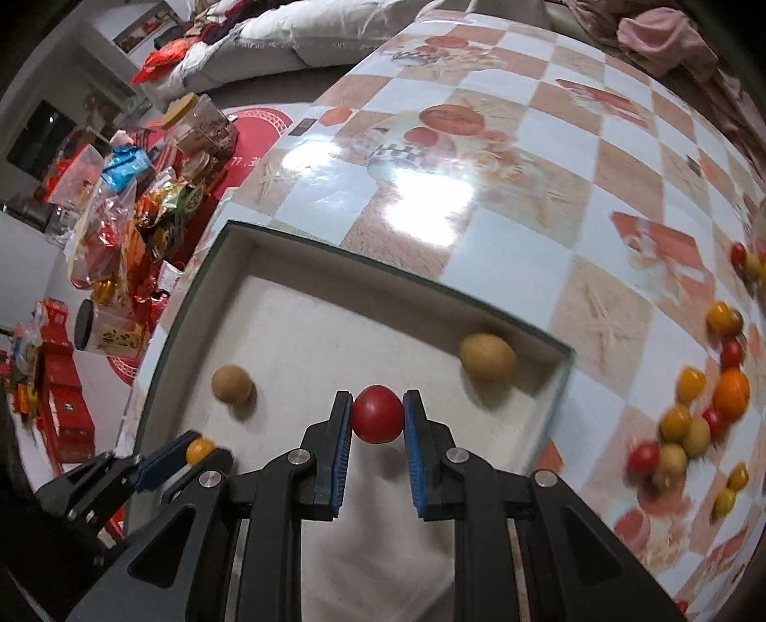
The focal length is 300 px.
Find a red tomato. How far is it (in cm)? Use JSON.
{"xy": [377, 420], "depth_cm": 10.8}
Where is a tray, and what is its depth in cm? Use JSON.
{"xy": [335, 254], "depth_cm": 14.3}
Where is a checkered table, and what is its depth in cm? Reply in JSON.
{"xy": [527, 192], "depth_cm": 15.6}
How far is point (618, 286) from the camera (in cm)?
12.9
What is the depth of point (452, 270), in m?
0.16
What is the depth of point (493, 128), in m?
0.17
